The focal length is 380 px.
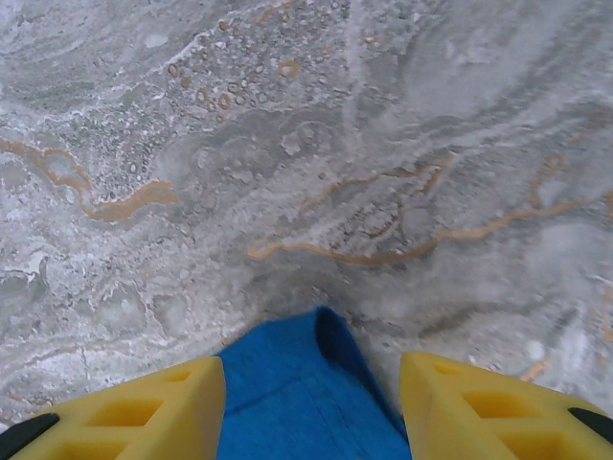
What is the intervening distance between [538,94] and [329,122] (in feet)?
0.177

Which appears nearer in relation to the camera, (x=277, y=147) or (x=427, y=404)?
(x=427, y=404)

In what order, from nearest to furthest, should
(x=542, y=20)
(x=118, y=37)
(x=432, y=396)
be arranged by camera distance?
(x=432, y=396), (x=542, y=20), (x=118, y=37)

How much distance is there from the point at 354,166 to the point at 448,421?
6.6 cm

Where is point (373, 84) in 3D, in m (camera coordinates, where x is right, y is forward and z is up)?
(0.018, 0.101, 0.040)

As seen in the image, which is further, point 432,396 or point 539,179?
point 539,179

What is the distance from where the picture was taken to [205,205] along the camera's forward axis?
0.113m

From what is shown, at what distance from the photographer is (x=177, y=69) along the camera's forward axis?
111 millimetres

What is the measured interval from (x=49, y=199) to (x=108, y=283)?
0.112ft

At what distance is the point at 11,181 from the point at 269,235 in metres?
0.091

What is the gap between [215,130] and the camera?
11.0 cm

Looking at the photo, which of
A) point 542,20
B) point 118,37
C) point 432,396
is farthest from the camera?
point 118,37

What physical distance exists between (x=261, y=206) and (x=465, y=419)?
0.241 feet

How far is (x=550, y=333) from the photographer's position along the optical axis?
0.098 m

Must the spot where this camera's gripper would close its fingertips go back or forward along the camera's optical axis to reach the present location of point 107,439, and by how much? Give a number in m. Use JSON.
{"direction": "back", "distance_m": 0.035}

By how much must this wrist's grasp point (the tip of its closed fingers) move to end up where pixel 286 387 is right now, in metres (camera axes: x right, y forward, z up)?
(-0.007, 0.014, -0.010)

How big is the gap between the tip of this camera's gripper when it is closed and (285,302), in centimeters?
2.3

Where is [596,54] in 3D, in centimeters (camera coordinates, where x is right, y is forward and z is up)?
(7.1, 9.1, 4.3)

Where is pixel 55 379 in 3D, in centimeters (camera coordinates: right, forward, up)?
(-8.7, 12.7, -5.1)

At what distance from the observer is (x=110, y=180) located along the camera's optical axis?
0.386 feet

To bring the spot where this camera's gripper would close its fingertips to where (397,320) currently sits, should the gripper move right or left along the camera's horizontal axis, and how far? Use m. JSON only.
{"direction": "right", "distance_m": 0.024}

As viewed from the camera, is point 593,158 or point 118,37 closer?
point 593,158

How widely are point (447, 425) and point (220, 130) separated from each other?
9.3 cm

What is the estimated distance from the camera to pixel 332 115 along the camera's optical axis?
0.104m

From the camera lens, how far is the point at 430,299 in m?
0.103

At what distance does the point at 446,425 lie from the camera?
0.213ft

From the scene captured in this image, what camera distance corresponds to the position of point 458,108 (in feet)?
0.321
